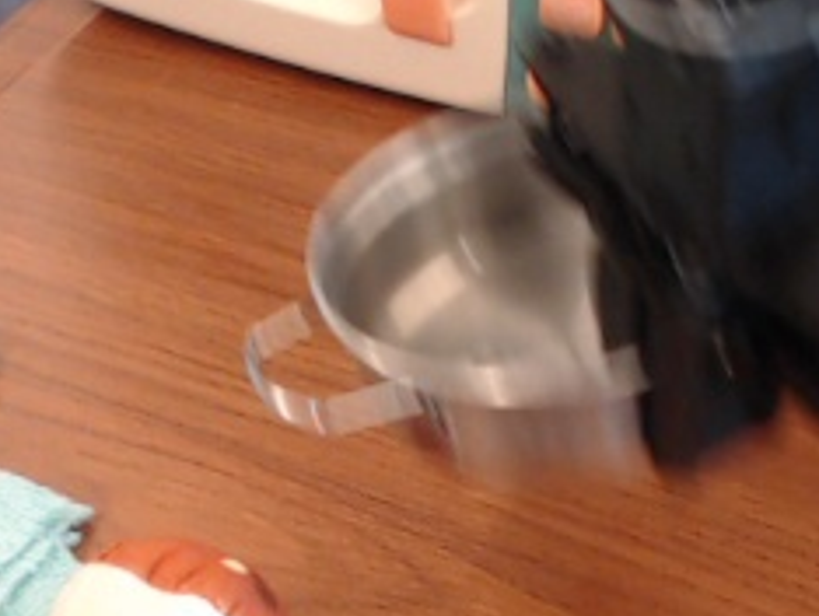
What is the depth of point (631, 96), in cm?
36.1
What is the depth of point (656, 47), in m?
0.331
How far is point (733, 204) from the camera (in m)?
0.358
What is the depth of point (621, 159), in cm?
37.7
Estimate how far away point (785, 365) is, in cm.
37.6
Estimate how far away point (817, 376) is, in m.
0.368
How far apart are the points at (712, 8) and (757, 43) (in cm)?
0.9
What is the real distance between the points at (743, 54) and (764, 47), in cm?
0.3
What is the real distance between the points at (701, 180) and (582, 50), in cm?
5.5
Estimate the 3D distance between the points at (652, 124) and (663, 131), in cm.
0.3
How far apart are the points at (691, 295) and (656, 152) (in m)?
0.036
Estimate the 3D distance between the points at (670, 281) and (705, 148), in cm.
5.0
